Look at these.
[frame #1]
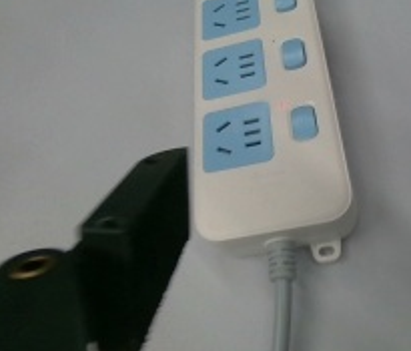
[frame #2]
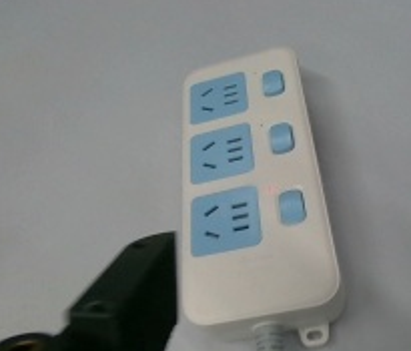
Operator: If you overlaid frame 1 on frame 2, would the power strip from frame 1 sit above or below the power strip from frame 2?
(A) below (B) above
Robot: B
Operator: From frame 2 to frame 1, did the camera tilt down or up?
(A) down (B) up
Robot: A
